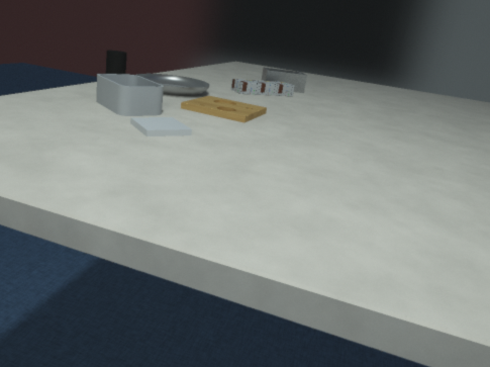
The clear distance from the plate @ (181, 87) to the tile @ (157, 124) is 0.207 metres.
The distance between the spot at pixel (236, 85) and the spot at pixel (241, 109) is 0.262 metres.
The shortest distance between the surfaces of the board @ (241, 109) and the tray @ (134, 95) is 0.055 metres.
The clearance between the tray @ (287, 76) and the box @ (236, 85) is 0.037 metres.
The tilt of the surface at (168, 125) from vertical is 89°.
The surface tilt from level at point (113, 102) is 90°.
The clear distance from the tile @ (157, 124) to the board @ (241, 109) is 0.103 metres.
